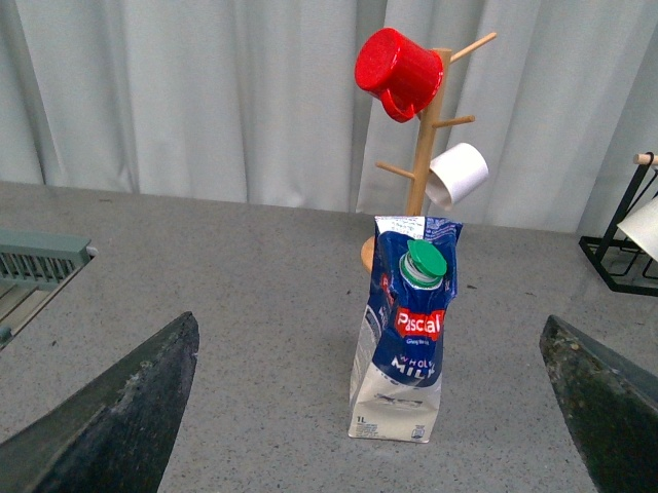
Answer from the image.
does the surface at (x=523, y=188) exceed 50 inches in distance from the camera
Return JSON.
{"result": false}
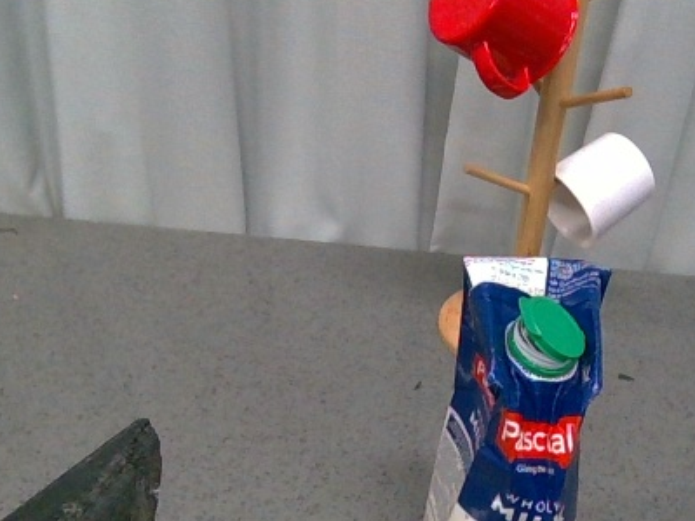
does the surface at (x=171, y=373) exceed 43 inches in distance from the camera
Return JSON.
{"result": false}
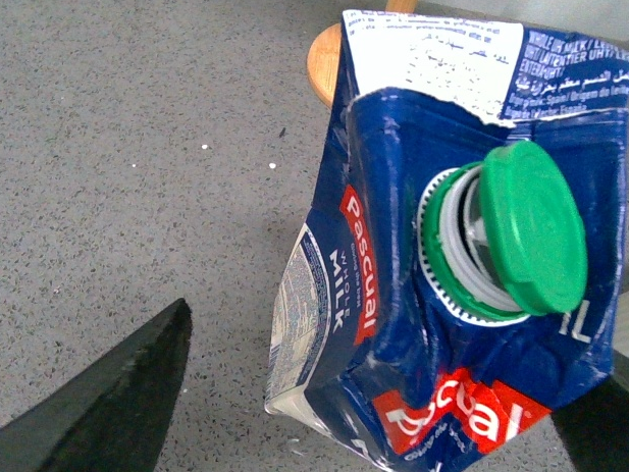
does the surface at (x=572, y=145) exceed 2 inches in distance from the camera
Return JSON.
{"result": true}
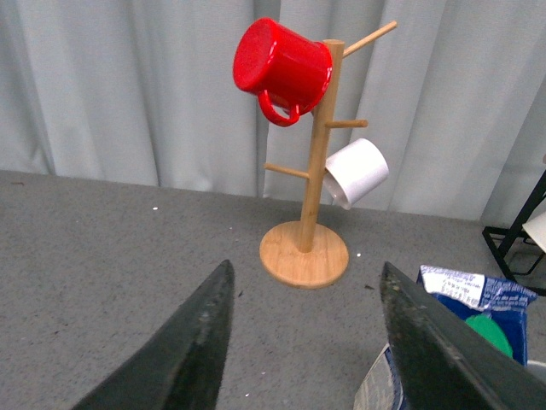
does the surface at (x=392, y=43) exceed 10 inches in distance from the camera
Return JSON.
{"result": true}
